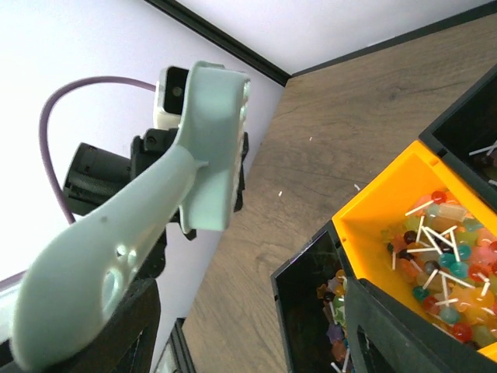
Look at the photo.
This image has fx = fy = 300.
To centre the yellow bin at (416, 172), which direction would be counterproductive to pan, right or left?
left
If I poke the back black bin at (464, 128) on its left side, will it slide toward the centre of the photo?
no
